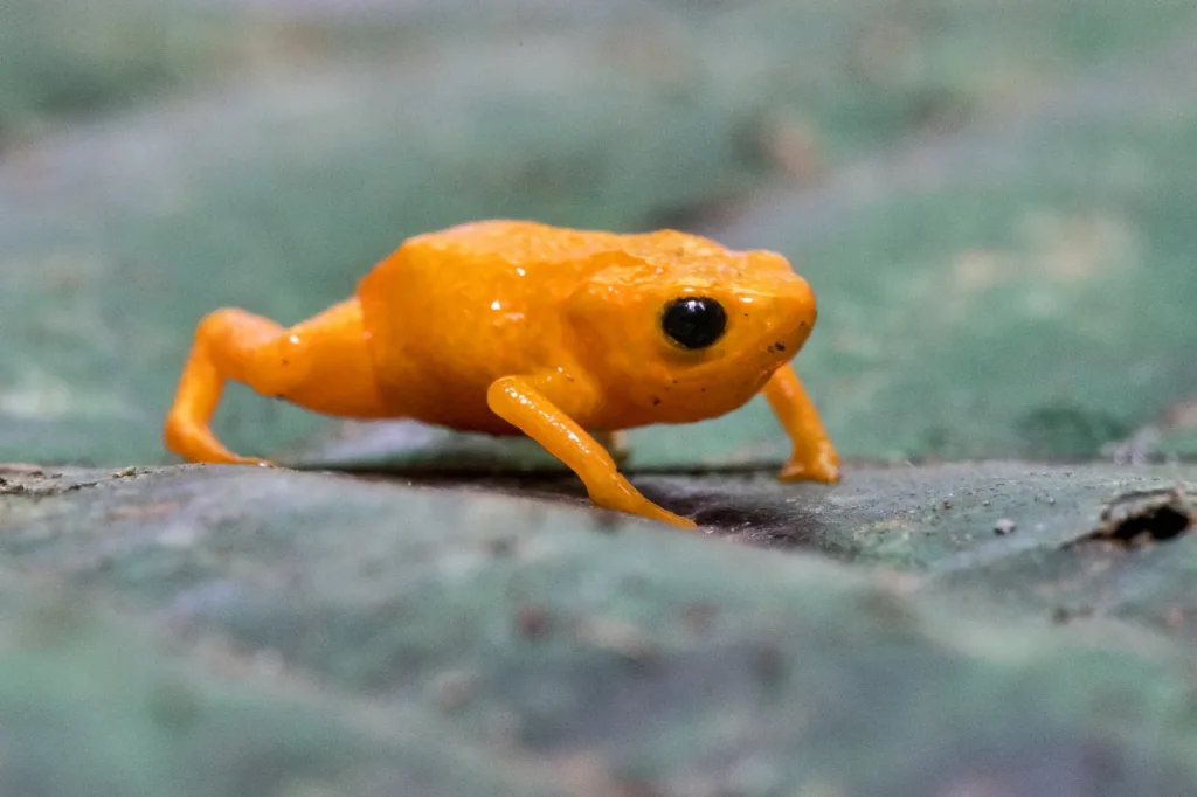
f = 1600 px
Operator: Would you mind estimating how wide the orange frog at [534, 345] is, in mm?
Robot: approximately 8 mm
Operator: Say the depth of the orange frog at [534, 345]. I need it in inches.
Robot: approximately 1.7 in
